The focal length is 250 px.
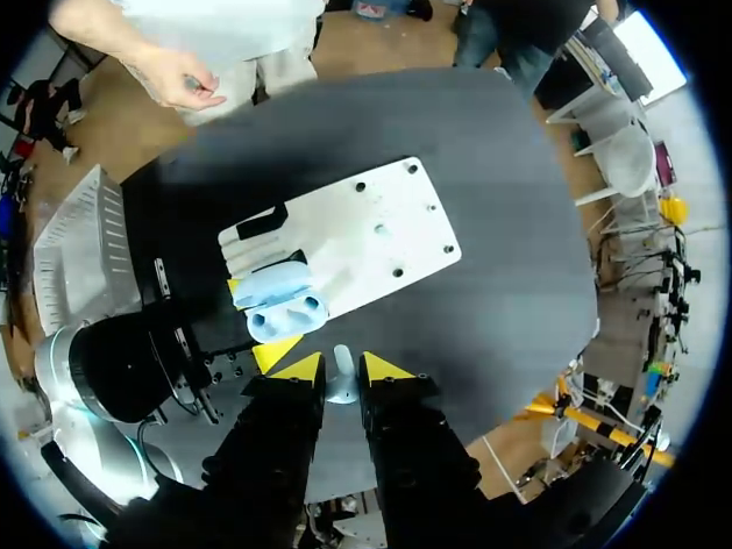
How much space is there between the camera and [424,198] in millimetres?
323

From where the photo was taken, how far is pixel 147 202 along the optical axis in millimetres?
264

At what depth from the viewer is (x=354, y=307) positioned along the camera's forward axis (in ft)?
1.01

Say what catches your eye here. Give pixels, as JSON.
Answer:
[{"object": "earbud", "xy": [339, 378]}]

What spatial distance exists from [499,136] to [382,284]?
0.36 metres

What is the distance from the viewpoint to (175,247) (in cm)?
27.4

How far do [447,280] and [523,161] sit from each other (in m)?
0.30

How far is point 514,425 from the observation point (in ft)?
3.80

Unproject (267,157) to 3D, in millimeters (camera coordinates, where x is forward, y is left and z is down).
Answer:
(296, 136, -164)

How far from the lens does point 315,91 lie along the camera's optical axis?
0.31 m

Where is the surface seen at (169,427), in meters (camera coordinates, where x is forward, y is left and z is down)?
(0.261, 0.335, 0.273)

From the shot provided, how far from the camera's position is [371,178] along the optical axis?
311mm

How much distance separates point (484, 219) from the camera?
34.5 centimetres

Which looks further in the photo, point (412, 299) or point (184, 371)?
point (412, 299)

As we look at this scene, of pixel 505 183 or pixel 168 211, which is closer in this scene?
pixel 168 211

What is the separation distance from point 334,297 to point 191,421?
0.32 m

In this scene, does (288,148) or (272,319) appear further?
(288,148)

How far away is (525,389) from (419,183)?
16.55 inches
